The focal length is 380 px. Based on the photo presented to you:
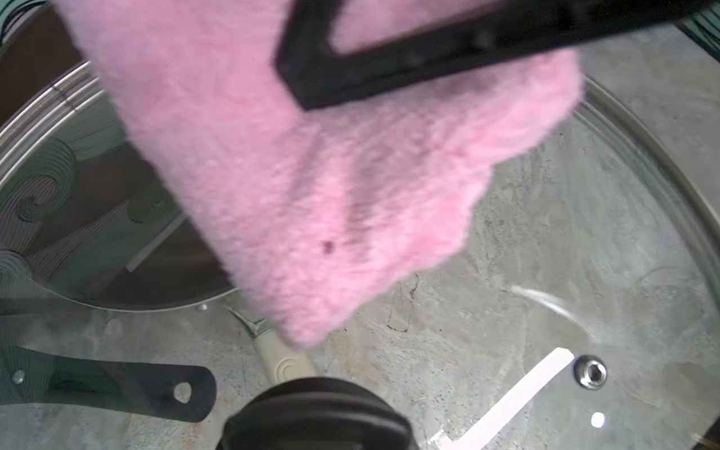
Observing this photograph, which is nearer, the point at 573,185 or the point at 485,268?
the point at 485,268

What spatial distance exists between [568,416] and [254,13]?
380mm

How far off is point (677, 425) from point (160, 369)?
42.8cm

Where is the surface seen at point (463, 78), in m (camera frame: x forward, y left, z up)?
(0.087, -0.021, 0.028)

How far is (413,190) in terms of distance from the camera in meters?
0.086

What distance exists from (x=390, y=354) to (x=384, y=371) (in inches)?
0.61

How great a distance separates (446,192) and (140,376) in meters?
0.217

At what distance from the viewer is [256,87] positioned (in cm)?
9.8

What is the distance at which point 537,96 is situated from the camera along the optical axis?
0.088 m

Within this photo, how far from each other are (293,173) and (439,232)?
0.037 m

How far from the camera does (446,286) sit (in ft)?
1.217

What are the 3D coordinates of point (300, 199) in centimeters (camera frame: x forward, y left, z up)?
(9.1, 1.5, 0.5)

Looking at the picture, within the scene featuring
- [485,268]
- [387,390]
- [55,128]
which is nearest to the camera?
[55,128]

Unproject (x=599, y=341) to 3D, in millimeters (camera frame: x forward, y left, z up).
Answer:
(368, -219, -103)

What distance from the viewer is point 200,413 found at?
0.653ft

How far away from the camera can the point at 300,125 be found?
0.320 ft

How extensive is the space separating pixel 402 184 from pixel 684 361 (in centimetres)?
42.2

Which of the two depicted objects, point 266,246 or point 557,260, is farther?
point 557,260

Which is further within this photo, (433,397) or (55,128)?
(433,397)

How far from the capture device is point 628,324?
37.8 centimetres

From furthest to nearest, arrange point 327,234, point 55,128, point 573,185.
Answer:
point 573,185
point 55,128
point 327,234

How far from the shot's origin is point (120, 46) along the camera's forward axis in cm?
9.6

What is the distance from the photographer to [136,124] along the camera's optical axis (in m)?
0.099
